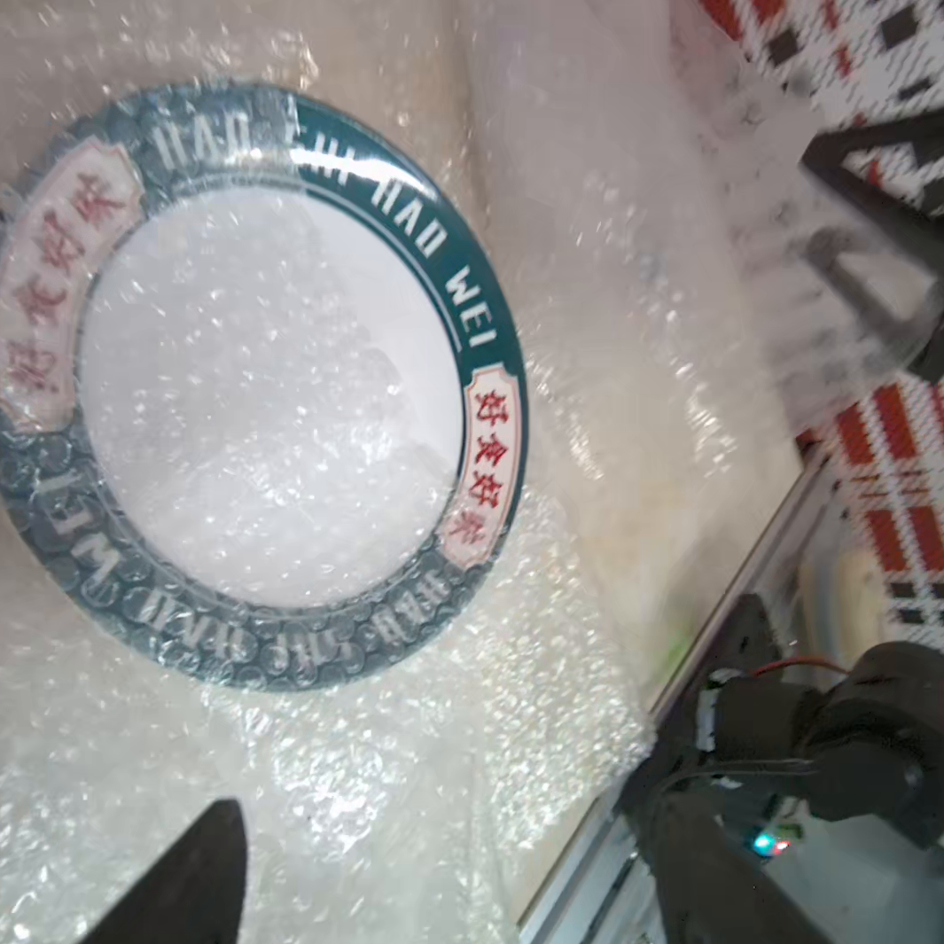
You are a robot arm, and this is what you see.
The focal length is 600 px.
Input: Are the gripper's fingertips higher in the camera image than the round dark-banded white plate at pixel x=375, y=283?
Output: no
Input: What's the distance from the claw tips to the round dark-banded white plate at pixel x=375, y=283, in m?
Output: 0.227 m
